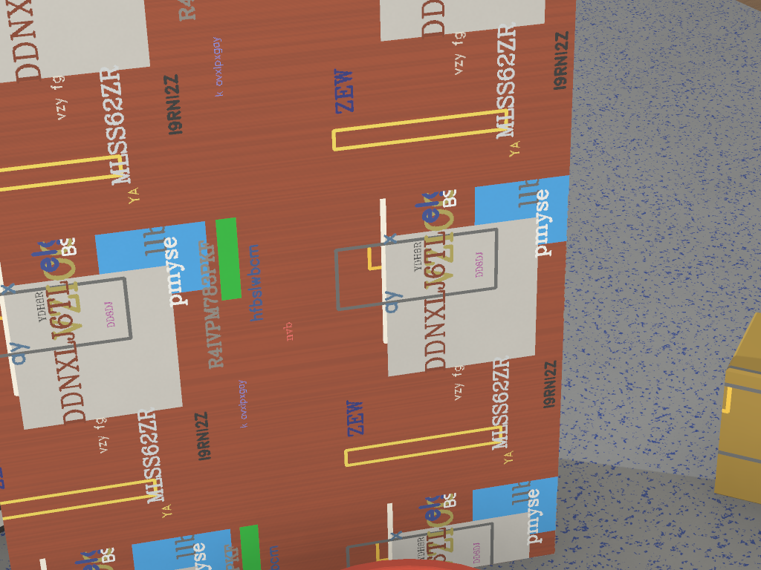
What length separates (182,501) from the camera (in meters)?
0.482

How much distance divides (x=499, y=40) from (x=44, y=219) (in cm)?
12.1

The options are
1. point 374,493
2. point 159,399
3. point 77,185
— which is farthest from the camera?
point 374,493

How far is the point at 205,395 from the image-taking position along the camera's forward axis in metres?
0.466

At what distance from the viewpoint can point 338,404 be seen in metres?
0.478

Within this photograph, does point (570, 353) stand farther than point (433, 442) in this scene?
Yes

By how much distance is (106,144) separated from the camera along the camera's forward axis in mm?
424

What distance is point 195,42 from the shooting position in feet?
1.365

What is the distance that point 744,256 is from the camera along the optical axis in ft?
2.222

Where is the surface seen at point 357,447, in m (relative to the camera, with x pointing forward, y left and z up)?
(0.486, 0.007, -0.045)

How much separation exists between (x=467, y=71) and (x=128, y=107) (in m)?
0.085

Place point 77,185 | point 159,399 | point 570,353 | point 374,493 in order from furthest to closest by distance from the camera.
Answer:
point 570,353
point 374,493
point 159,399
point 77,185

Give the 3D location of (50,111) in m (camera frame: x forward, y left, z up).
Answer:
(0.416, 0.079, 0.042)

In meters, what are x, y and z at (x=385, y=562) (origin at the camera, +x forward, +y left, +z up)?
(0.487, -0.001, -0.078)

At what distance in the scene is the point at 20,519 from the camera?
473 millimetres

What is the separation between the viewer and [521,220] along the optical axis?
46.2 cm

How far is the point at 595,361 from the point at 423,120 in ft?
0.652

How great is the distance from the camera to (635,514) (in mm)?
540

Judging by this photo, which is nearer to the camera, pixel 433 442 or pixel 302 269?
pixel 302 269

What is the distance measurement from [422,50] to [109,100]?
0.078 m

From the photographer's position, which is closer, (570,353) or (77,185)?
(77,185)

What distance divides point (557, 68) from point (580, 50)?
16.66 inches
